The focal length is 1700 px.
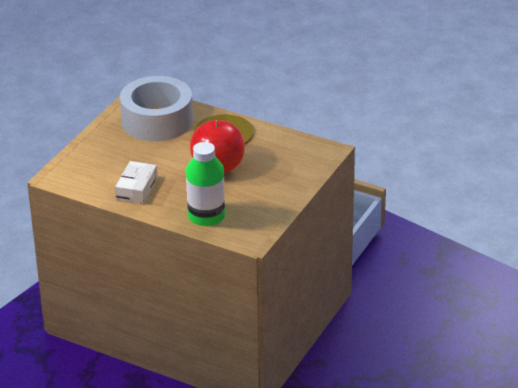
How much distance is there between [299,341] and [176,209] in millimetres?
304

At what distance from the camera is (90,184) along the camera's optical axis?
8.280 ft

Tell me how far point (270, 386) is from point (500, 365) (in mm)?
363

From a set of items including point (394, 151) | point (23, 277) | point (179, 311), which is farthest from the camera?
point (394, 151)

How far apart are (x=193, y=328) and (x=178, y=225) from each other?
0.577 ft

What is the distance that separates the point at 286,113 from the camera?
4.814 metres

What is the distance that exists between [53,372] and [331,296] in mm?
450

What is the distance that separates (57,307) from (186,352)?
231mm

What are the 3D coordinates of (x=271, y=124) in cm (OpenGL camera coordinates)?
(1.9, 10.7, -264.3)

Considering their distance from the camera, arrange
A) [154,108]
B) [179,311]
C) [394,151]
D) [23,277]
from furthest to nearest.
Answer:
[394,151] → [23,277] → [154,108] → [179,311]

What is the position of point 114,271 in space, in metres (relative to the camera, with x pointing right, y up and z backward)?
(-0.215, -0.115, -2.539)

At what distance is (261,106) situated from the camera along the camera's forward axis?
4.845m

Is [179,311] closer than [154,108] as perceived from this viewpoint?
Yes

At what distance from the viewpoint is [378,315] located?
8.932 ft

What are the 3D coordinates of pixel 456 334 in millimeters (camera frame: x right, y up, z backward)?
(310, -221, -2684)

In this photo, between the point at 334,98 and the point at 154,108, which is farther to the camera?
the point at 334,98

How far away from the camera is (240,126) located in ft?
8.639

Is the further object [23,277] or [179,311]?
[23,277]

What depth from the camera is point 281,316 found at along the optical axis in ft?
8.233

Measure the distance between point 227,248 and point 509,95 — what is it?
2.612 m

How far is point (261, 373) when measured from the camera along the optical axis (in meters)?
2.511

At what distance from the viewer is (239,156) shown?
251.1cm

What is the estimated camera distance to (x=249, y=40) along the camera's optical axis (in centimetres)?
512.8
